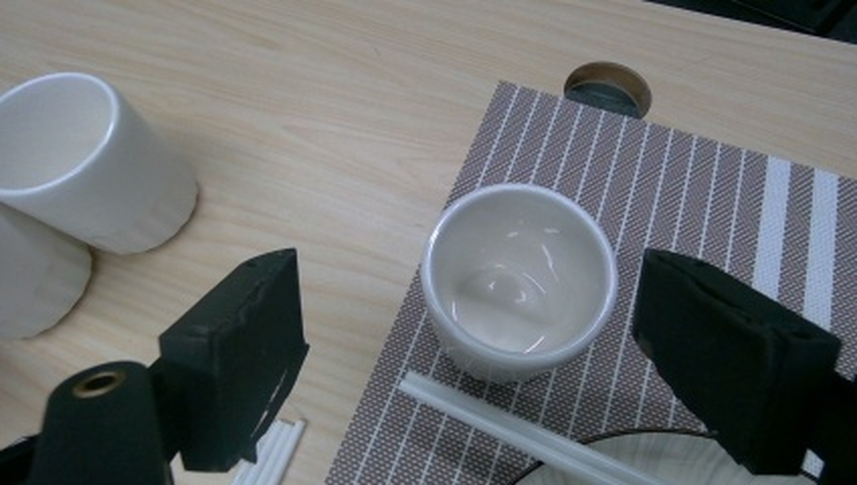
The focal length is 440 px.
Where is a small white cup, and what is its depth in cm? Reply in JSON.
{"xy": [518, 273], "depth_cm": 21.1}
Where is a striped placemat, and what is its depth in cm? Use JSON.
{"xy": [708, 203], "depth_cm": 22.5}
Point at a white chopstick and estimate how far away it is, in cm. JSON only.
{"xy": [506, 415], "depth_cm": 15.6}
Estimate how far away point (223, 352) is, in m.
0.065
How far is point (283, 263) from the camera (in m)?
0.086
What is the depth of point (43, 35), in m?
0.302
